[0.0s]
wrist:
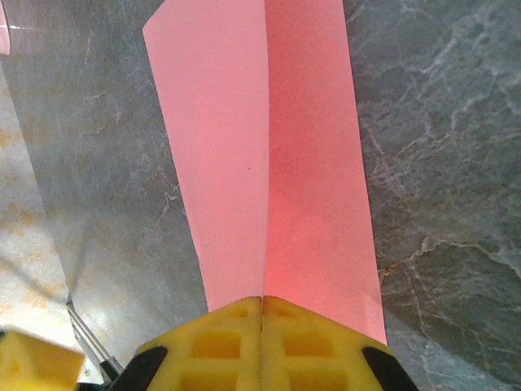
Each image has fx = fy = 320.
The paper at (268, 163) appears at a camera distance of 11 cm.
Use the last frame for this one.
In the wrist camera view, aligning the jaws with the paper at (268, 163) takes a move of 0 cm right and 3 cm up.
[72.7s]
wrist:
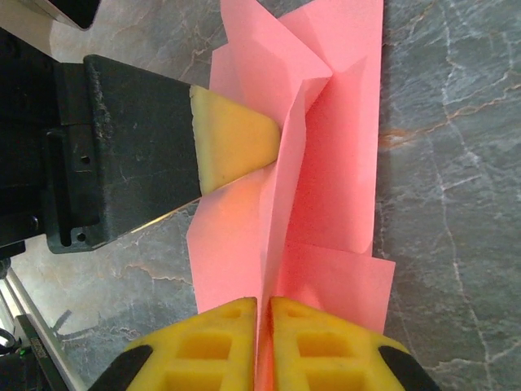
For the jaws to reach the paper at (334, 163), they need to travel 2 cm right, 3 cm up and 3 cm forward.
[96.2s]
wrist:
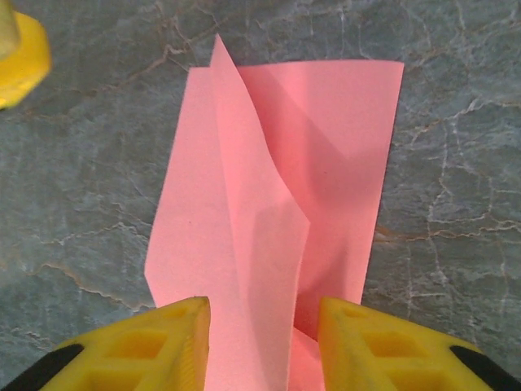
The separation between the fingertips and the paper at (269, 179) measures 5 cm.
